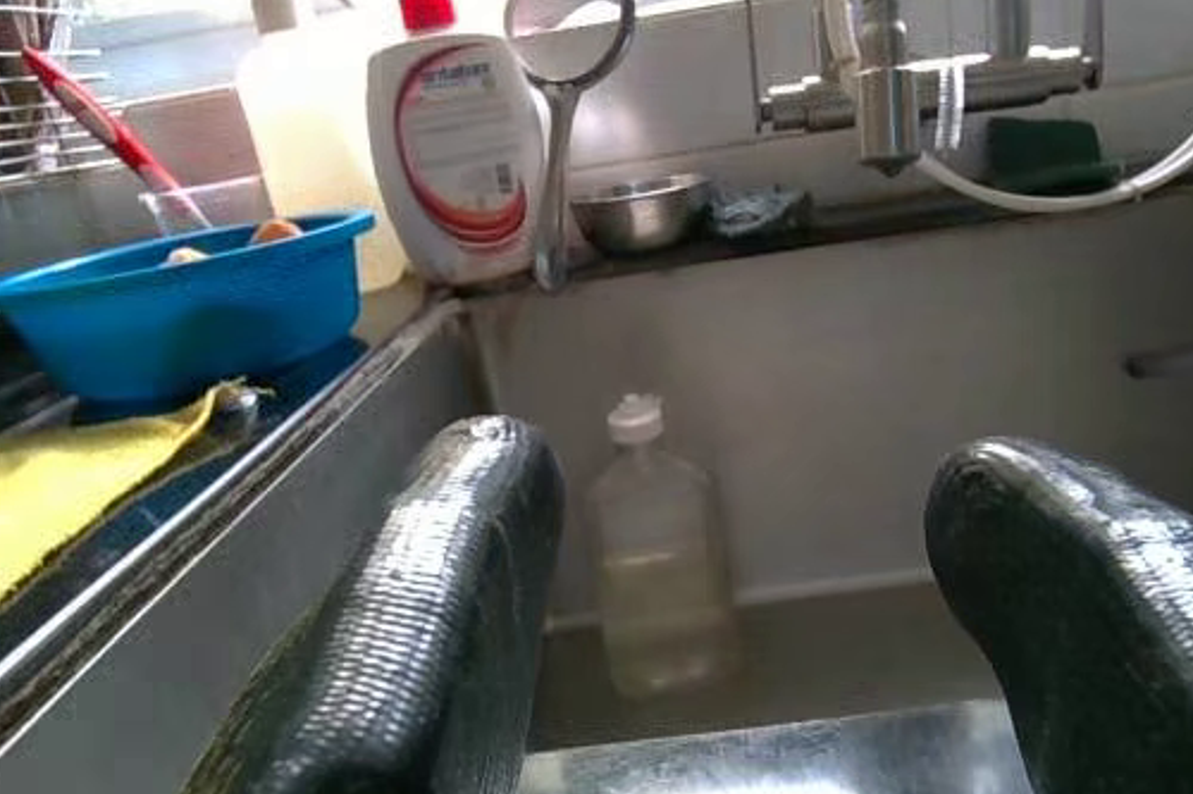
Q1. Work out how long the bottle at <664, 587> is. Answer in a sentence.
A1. The maximum extent of the bottle at <664, 587> is roughly 171 mm.

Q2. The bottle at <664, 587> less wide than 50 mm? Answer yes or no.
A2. No

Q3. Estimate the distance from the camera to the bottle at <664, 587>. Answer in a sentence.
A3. The bottle at <664, 587> has a depth from the camera of 525 mm.

